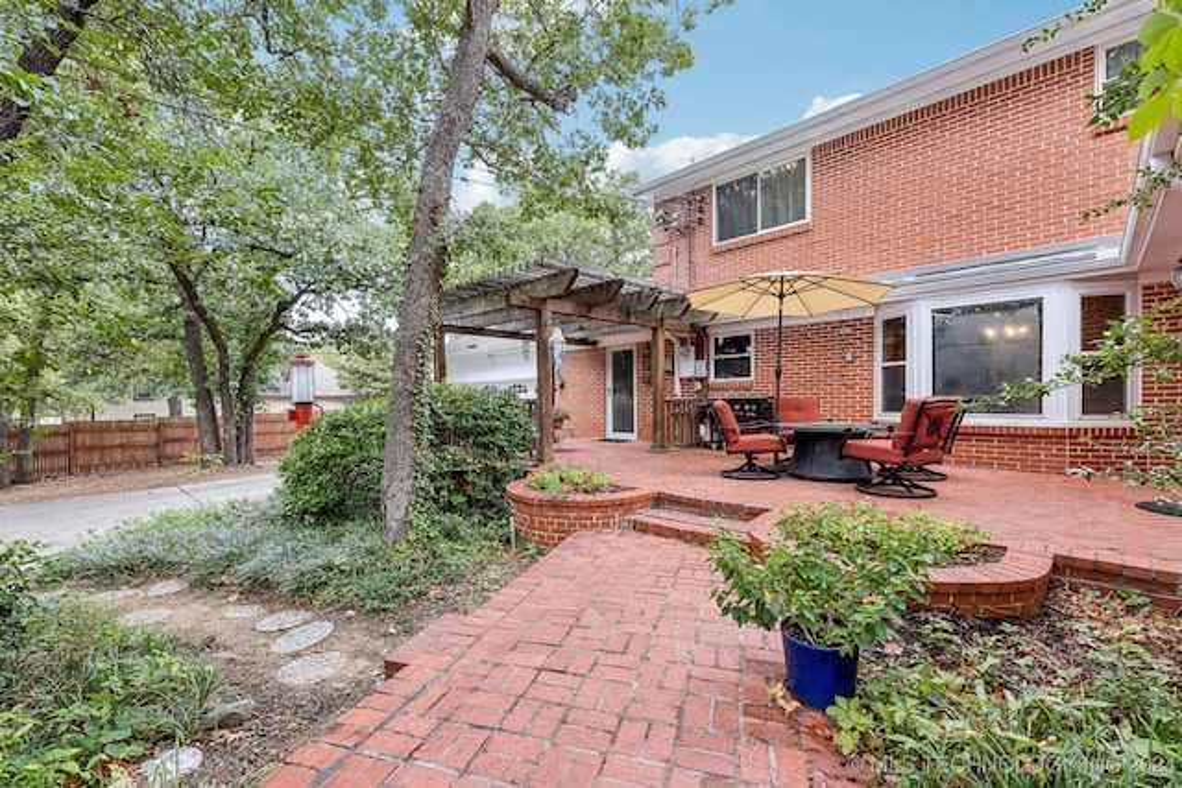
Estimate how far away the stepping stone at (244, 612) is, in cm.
427.0
